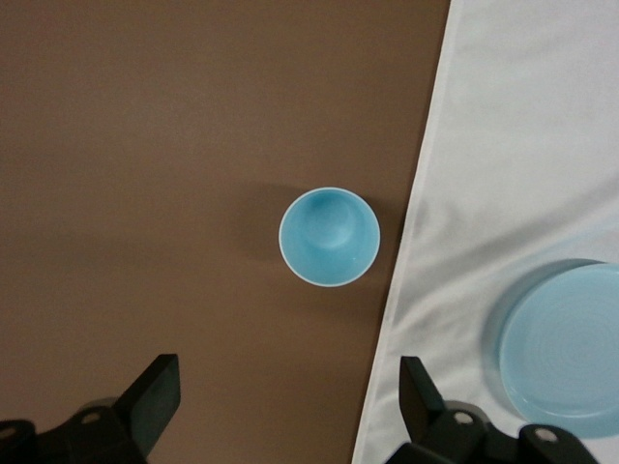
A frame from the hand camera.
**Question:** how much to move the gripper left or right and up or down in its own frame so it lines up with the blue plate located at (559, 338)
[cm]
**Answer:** In the gripper frame, pointing the fingers straight at the blue plate located at (559, 338) calls for a shift of 26.3 cm right and 6.2 cm down.

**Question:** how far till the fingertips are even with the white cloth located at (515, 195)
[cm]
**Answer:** Approximately 20.4 cm.

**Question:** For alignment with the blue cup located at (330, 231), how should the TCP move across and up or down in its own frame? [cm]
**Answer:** In the gripper's frame, pointing the fingers straight at the blue cup located at (330, 231) calls for a shift of 2.7 cm right and 4.9 cm up.

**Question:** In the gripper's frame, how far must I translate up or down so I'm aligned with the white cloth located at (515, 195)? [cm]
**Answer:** In the gripper's own frame, the vertical correction needed to align with the white cloth located at (515, 195) is 8.4 cm up.

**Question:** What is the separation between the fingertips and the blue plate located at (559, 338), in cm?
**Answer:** The blue plate located at (559, 338) is 34.3 cm away.

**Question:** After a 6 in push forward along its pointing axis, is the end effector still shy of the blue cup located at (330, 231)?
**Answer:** Yes

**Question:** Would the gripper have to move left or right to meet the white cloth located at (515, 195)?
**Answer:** Right!

